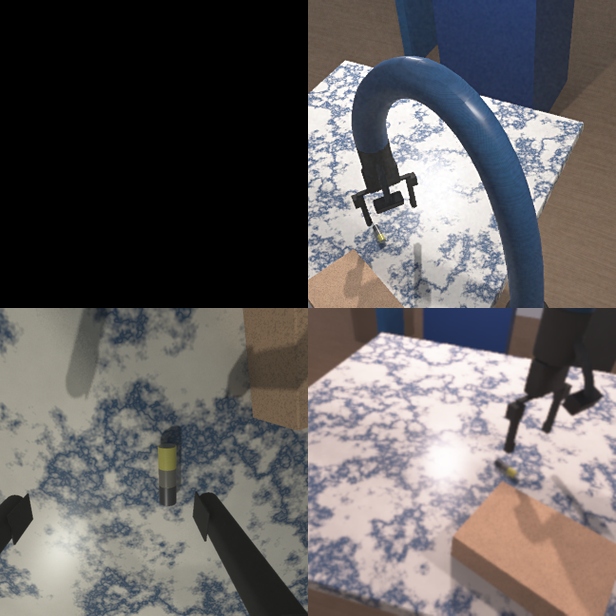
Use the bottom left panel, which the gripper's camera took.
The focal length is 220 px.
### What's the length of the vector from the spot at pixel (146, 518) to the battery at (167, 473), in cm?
5.4 cm

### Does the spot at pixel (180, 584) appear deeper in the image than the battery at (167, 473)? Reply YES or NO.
YES

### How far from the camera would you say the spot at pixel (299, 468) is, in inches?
8.0 in

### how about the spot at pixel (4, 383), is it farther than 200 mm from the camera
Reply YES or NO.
NO

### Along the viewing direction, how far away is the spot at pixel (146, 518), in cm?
20.5 cm

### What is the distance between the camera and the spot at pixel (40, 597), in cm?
22.5 cm

